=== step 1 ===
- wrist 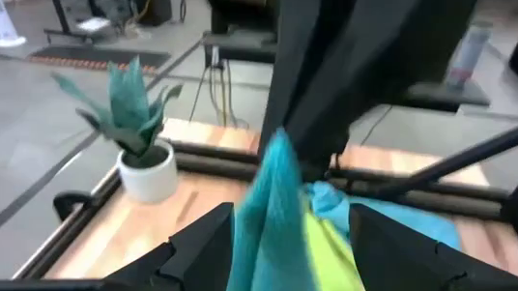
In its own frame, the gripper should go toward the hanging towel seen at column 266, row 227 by 0.01 meters to the left and 0.01 meters down.
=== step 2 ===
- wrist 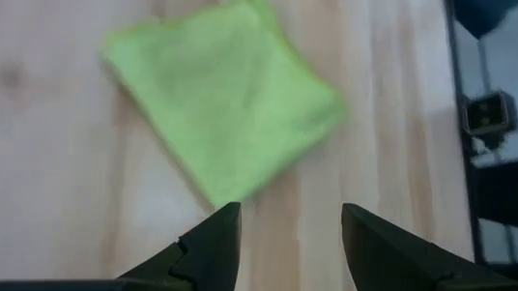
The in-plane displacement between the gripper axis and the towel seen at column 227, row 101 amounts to 0.04 meters to the left and 0.01 meters up.
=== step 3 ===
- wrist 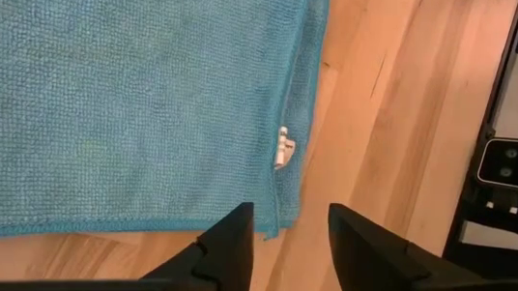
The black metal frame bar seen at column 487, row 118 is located 0.30 meters from the end effector's fingertips.
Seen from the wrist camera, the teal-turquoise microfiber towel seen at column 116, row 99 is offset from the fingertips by 0.08 meters to the left.
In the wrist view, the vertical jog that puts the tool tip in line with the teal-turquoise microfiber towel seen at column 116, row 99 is 0.03 meters up.
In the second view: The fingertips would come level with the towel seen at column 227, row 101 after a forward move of 0.16 meters.
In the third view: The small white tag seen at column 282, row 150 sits 0.09 meters from the gripper's fingertips.
